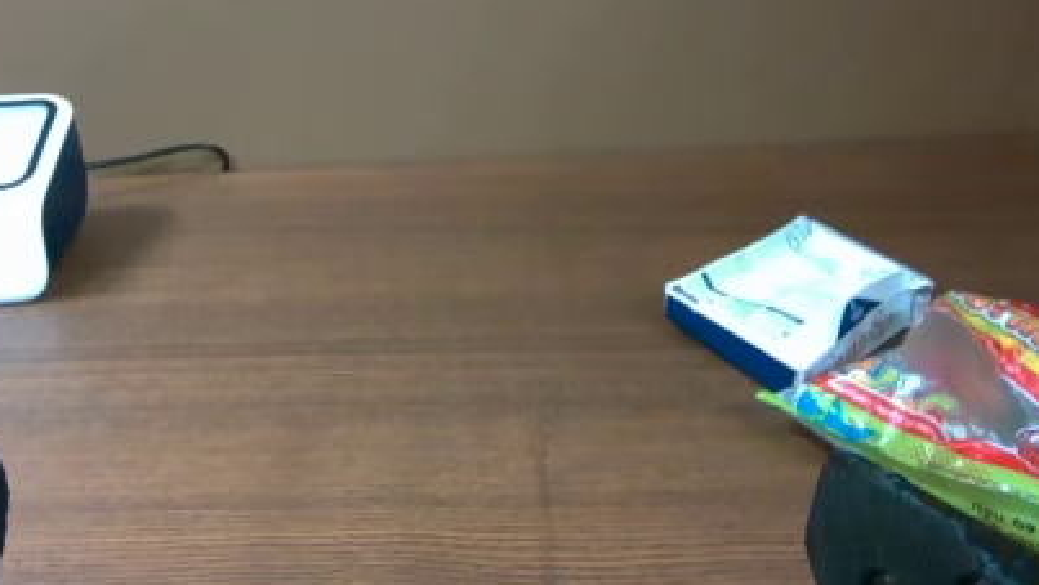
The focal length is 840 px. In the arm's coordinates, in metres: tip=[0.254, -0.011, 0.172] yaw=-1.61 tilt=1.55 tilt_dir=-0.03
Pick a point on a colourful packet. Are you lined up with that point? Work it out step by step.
Colourful packet: pixel (1037, 413)
Where the gripper would land if lowered straight down: below the image
Offset right in the image ≈ 0.253 m
Offset up in the image ≈ 0.202 m
Image right, in the arm's axes = (cos(yaw), sin(yaw)) = (cos(-1.61), sin(-1.61)) = (-0.039, -0.999)
Image up, in the arm's axes = (-sin(yaw), cos(yaw)) = (0.999, -0.039)
Move = offset right × image right + offset up × image up = 0.253 × (-0.039, -0.999) + 0.202 × (0.999, -0.039) = (0.192, -0.261) m
Goal = tip + move = (0.254, -0.011) + (0.192, -0.261) = (0.446, -0.272) m
Distance to move = √(0.192² + (-0.261)²) = 0.324 m
Lined up (within 0.02 m)? 0.324 ≥ 0.02, so no
